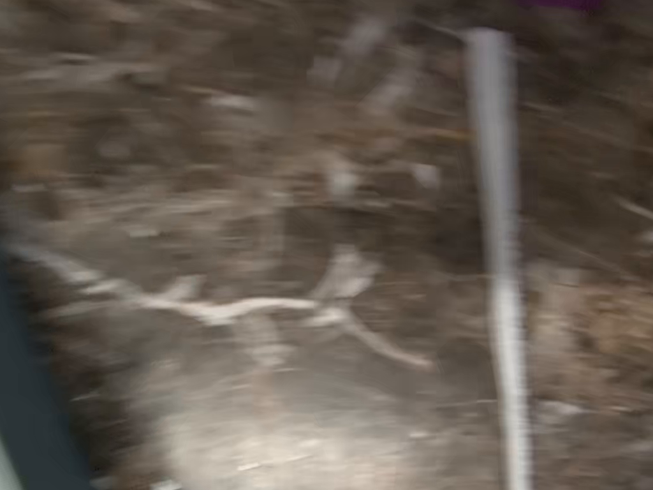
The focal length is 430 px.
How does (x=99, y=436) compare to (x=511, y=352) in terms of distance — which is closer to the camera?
(x=511, y=352)

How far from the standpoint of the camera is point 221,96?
16.9cm

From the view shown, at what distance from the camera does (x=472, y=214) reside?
0.161m

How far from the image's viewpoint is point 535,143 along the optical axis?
0.156 m

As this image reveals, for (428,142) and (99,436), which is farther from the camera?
(99,436)

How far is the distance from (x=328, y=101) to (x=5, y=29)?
0.123 metres

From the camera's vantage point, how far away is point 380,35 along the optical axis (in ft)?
0.526

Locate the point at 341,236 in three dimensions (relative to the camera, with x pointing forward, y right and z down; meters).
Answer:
(0.167, 0.006, -0.002)

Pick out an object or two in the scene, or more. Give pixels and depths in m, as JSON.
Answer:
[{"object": "lone straw", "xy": [505, 274], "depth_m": 0.161}]

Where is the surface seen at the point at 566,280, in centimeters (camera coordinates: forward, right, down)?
(15.8, 9.1, 1.3)

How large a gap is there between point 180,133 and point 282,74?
0.044 m

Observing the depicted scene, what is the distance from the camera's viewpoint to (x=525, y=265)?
159 millimetres

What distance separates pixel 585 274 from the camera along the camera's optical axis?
0.157 meters

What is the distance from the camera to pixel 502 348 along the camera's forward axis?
16.3 cm

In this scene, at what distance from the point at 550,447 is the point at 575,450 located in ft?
0.033

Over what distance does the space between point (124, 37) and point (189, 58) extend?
0.082 ft

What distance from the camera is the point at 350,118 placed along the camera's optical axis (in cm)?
16.4
